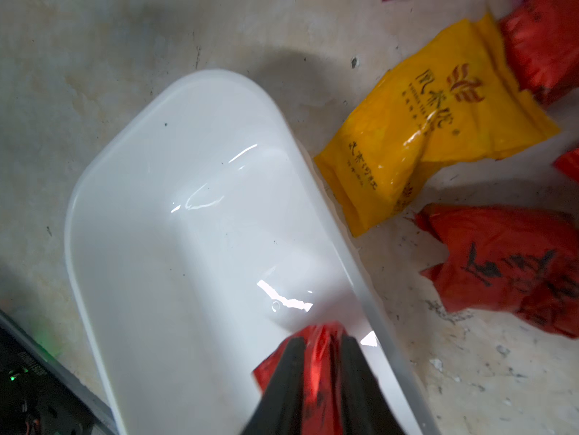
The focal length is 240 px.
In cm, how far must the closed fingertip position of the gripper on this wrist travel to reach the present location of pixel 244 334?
10.3

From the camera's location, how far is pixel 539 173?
0.380 feet

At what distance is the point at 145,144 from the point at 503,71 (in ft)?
0.602

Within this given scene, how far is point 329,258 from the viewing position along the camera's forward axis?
15.9 cm

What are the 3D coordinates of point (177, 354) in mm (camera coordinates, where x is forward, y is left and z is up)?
(178, 78, -89)

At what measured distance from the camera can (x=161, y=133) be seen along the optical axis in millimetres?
148

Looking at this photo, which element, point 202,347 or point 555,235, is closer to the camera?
point 555,235

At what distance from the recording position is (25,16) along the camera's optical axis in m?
0.279

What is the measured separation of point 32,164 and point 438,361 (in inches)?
16.32

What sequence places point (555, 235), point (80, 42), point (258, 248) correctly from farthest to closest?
1. point (80, 42)
2. point (258, 248)
3. point (555, 235)

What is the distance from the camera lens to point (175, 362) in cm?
17.6

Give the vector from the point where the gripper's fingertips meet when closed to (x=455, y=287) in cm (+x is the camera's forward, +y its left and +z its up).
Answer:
(0.2, -6.2, 2.2)

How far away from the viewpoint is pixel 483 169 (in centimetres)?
12.5

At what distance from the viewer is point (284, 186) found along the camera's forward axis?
0.168m

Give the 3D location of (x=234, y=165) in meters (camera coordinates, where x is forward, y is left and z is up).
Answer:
(0.182, 0.040, 0.036)

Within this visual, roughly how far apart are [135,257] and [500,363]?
0.235 metres

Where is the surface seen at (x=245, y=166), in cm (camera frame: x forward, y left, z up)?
(17.9, 3.1, 3.4)

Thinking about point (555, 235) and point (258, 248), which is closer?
point (555, 235)

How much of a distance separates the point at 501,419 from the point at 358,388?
13.2cm

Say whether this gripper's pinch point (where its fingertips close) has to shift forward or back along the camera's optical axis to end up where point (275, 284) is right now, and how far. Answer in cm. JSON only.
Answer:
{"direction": "forward", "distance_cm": 7.8}

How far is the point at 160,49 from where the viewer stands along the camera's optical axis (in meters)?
0.209

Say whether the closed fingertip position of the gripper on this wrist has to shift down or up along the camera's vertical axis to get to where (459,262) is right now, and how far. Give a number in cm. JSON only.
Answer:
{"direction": "up", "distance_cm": 3.2}

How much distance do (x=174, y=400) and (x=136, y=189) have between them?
0.436 ft

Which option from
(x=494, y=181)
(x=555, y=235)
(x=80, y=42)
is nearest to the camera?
(x=555, y=235)

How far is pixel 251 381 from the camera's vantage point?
18.5 centimetres

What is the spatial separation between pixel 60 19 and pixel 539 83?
0.390m

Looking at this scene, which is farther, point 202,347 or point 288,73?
point 202,347
